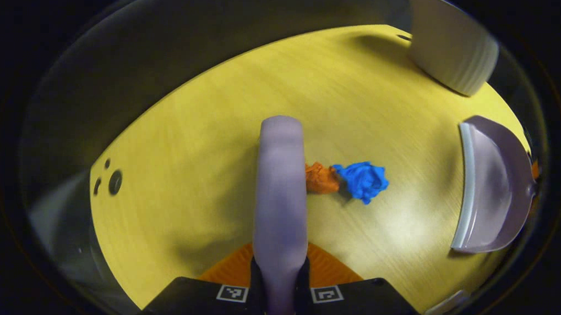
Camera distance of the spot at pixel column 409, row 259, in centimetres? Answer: 10.9 cm
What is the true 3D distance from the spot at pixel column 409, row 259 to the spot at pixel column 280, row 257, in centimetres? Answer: 13.6 cm
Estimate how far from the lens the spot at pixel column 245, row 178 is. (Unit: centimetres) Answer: 17.4 cm
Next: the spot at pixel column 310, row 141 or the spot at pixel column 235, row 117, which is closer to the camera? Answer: The spot at pixel column 310, row 141
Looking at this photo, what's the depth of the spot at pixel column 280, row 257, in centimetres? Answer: 9.2 cm
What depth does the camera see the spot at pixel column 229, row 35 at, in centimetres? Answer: 25.0 cm
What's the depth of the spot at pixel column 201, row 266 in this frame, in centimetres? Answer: 13.5 cm
